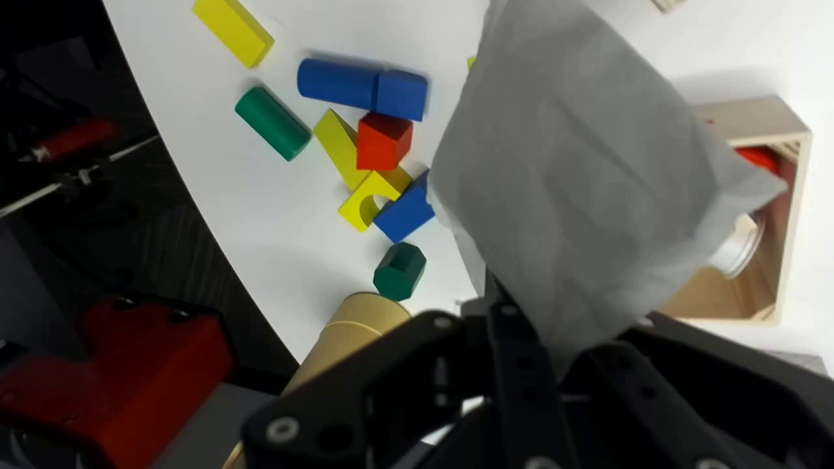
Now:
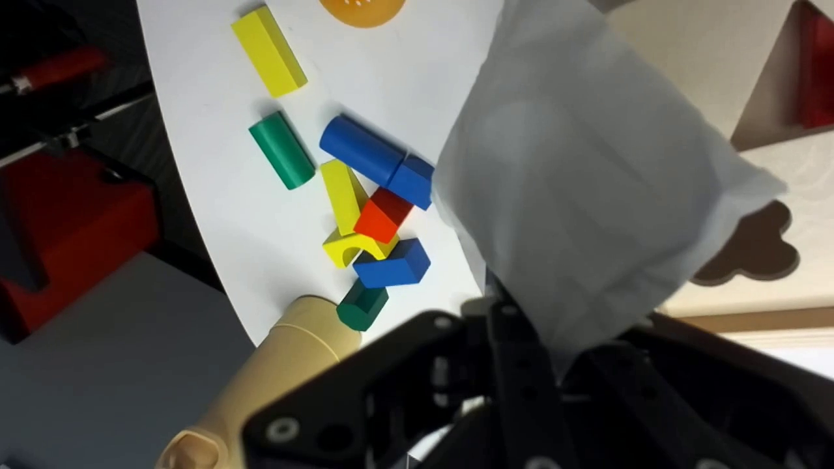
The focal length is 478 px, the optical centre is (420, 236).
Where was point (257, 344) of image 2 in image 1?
hidden
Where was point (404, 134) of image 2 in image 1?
[376, 52]
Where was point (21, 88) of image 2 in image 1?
[40, 157]
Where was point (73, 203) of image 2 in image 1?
[150, 350]
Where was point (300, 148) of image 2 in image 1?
[288, 116]
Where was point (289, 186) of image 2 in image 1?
[287, 157]
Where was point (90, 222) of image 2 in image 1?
[167, 363]
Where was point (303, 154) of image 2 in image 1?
[292, 121]
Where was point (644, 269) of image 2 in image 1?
moved
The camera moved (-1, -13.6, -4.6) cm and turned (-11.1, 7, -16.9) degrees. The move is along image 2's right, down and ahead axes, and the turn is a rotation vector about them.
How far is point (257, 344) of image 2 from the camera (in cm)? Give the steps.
In image 1: hidden, so can't triangulate
Estimated depth ~ 68.1 cm
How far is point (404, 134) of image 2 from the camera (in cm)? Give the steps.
In image 1: (376, 52)
Lens distortion: small
Without the rotation = (376, 52) rotated by (11.1, -7, 16.9) degrees = (386, -81)
Parallax in y = -81 - 134 = -215 px
Pixels from centre = -81 - 236 = -317 px
Depth = (focal length * move down - pixels from centre * move ahead) / parallax = (478 * (-13.6) - (-317) * (-4.6)) / (-215) = (-6500.8 - 1458.2) / (-215) = -7959 / (-215) = 37.0 cm
